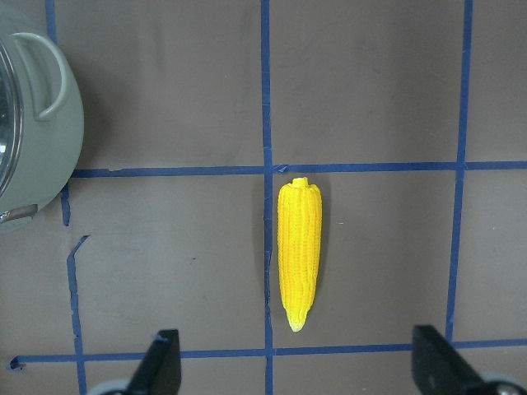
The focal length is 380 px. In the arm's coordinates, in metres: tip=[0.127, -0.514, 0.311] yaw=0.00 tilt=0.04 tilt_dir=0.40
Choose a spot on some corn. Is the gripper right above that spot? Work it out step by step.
Corn: pixel (299, 197)
Going straight down, the gripper lands at: (267, 223)
Error right in the picture ≈ 0.035 m
Error up in the picture ≈ 0.035 m
Picture right, in the arm's axes = (cos(yaw), sin(yaw)) = (cos(0.00), sin(0.00)) = (1.000, 0.000)
Picture up, in the arm's axes = (-sin(yaw), cos(yaw)) = (0.000, 1.000)
Move = error right × picture right + error up × picture up = 0.035 × (1.000, 0.000) + 0.035 × (0.000, 1.000) = (0.035, 0.035) m
Goal = tip + move = (0.127, -0.514) + (0.035, 0.035) = (0.162, -0.479) m
Distance to move = √(0.035² + 0.035²) = 0.049 m
Lined up (within 0.02 m)? 0.049 ≥ 0.02, so no
